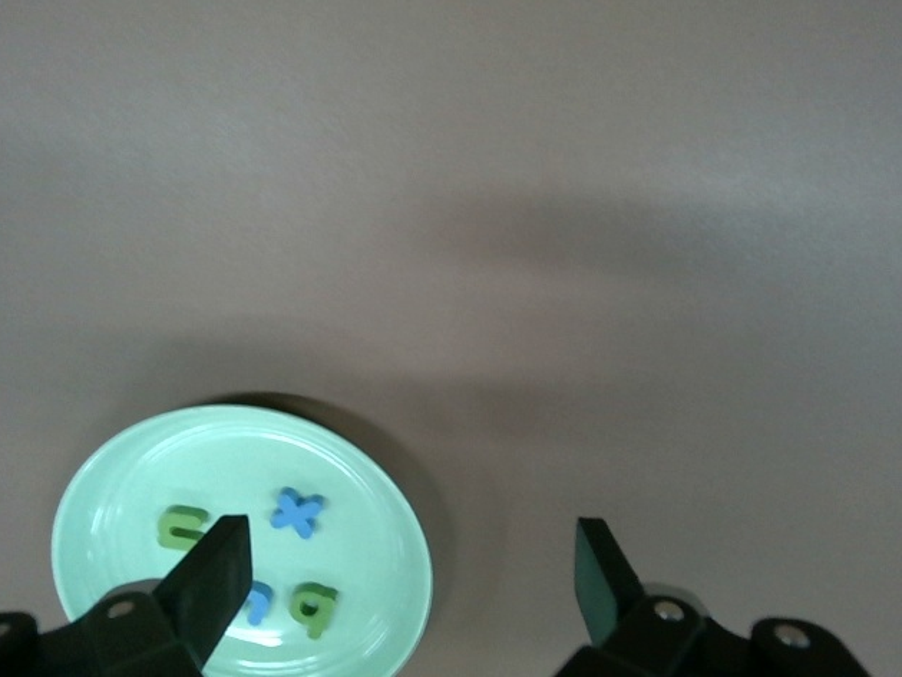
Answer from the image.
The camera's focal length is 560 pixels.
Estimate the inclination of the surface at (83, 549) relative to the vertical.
Roughly 41 deg.

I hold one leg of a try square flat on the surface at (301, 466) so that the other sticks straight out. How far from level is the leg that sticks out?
Roughly 88 deg.

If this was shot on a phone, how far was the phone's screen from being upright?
Roughly 75 deg.

